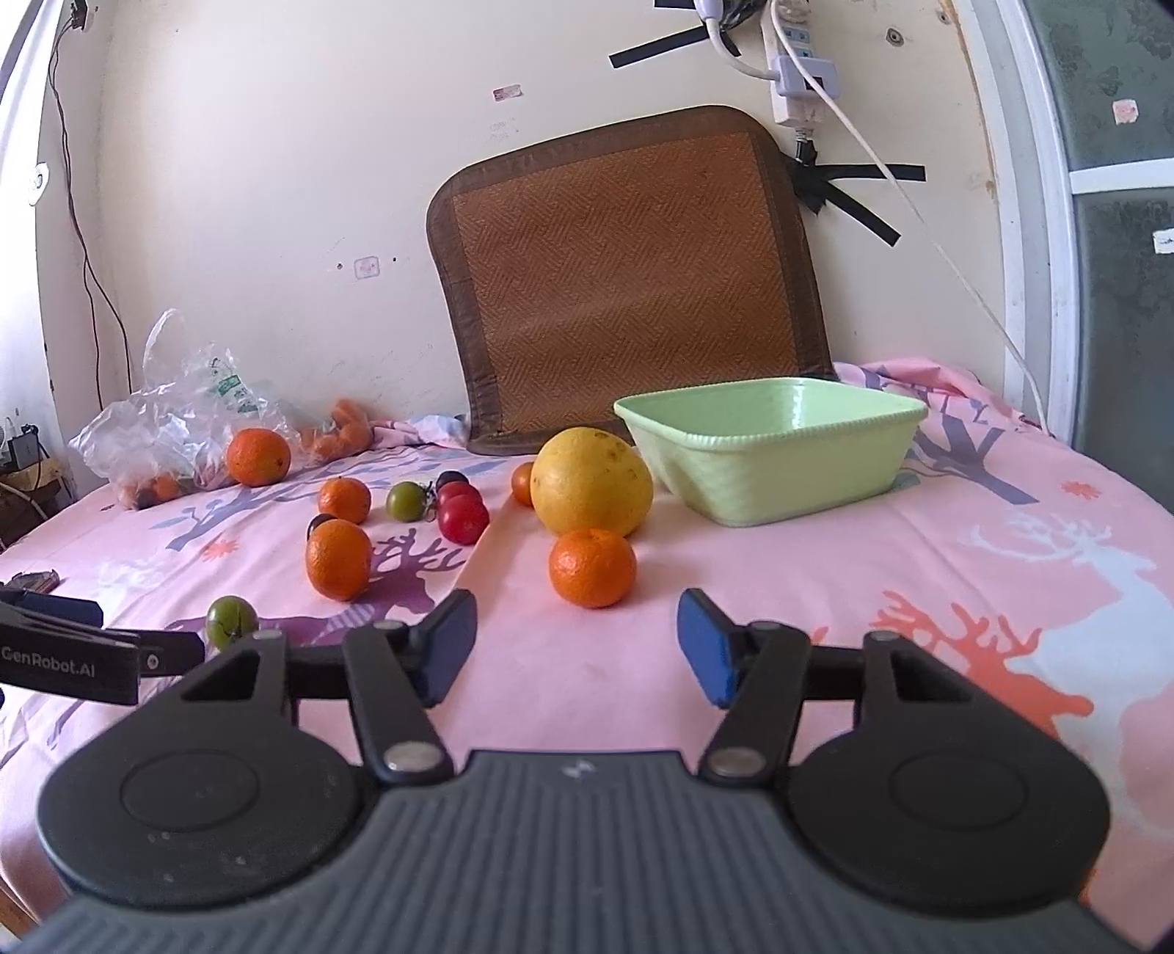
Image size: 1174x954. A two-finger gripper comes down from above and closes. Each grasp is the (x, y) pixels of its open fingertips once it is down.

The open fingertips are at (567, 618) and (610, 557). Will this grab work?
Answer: Yes

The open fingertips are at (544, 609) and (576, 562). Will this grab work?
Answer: Yes

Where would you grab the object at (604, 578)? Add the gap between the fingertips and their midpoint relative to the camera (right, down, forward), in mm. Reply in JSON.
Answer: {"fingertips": [[531, 595], [651, 568]], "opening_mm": 56, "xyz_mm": [9, 50, 241]}

